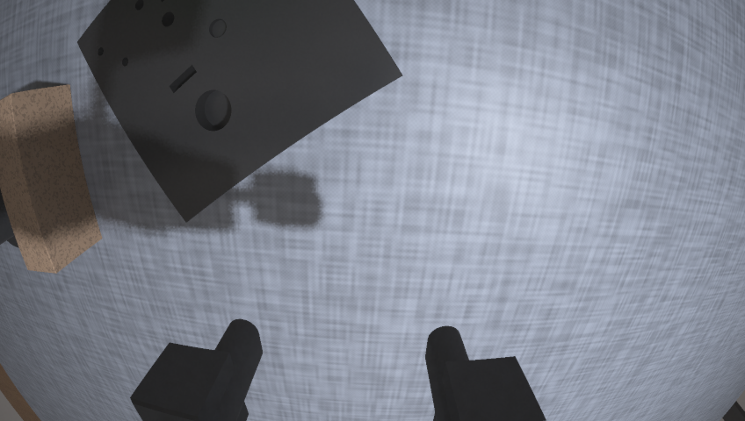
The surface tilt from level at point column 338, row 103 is 0 deg.
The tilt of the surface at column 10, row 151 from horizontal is 0 deg.
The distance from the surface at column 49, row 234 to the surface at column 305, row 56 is 23.1 centimeters.
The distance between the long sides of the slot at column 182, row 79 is 0.6 centimeters.
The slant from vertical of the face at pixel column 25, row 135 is 0 deg.
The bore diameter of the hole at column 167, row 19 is 1.0 centimeters.
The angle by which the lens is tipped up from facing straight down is 21 deg.
